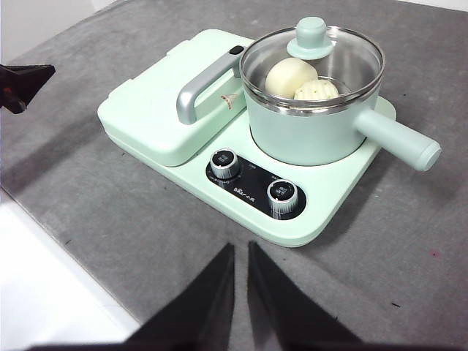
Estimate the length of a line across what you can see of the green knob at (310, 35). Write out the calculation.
Actual span ≈ 4.2 cm
Edge pixels: (310, 17), (310, 59)
Span in pixels = 59 − 17 = 42 px
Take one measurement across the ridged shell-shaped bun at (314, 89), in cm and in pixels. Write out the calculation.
Actual span ≈ 4.4 cm
Edge pixels: (297, 89), (336, 89)
Span in pixels = 336 − 297 = 39 px
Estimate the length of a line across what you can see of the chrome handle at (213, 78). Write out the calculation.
Actual span ≈ 13.4 cm
Edge pixels: (177, 115), (246, 46)
Span in pixels = √((246 − 177)² + (115 − 46)²) = 98 px
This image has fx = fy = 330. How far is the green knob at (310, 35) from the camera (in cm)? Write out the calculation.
Distance = focal length × actual span / span in pixels = 330 × 4.2 / 42 = 33.0 cm
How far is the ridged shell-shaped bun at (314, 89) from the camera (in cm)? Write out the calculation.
Distance = focal length × actual span / span in pixels = 330 × 4.4 / 39 = 37.2 cm
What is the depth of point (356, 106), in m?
0.335
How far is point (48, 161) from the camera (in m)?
0.535
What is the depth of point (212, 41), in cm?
53.2
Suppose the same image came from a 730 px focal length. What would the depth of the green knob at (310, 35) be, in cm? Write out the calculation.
Distance = focal length × actual span / span in pixels = 730 × 4.2 / 42 = 73.0 cm
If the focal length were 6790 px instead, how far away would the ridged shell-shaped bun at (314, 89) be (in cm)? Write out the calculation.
Distance = focal length × actual span / span in pixels = 6790 × 4.4 / 39 = 766.1 cm
